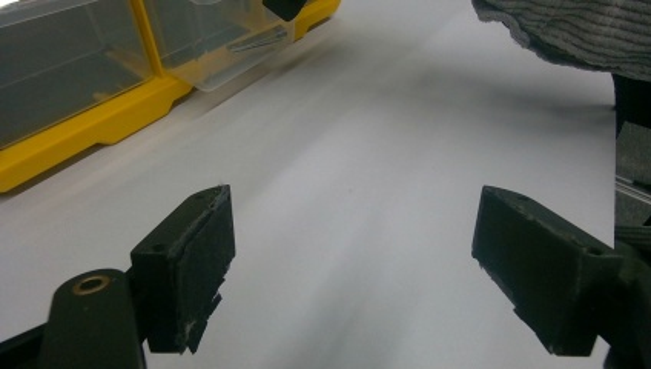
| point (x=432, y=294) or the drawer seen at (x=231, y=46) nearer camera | point (x=432, y=294) |
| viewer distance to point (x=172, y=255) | 6.4 cm |
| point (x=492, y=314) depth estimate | 18.6 cm |
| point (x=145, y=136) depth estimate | 25.5 cm |
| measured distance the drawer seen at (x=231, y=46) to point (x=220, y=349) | 20.7 cm |
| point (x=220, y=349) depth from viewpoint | 16.2 cm |
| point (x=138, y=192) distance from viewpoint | 22.0 cm |
